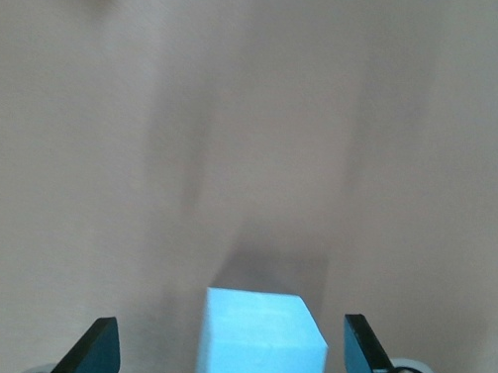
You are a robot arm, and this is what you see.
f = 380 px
Q1. how far left right up down to get on the light blue block at [261, 353]
A rough figure will do.
A1. right: 1 cm, then down: 2 cm

